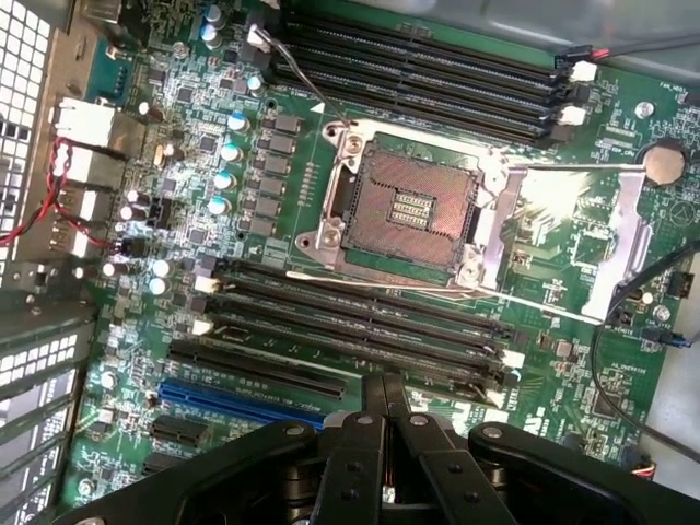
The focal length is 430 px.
the surface at <161, 139> range from camera ... 213mm
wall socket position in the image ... no wall socket visible
spatial distance the surface at <108, 397> to the surface at <625, 244> ... 247mm
